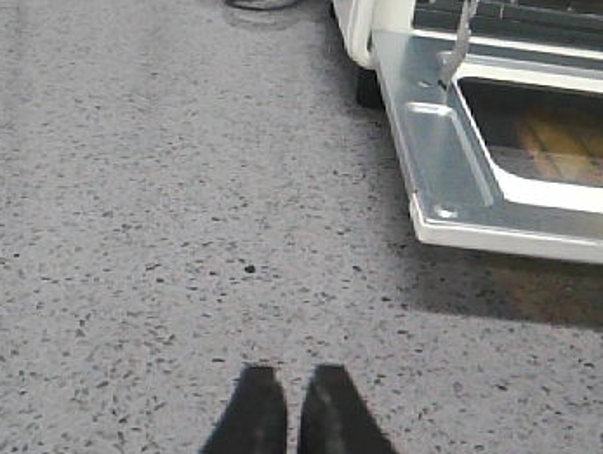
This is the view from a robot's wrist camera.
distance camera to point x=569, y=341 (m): 0.27
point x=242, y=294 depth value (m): 0.26
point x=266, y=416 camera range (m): 0.10
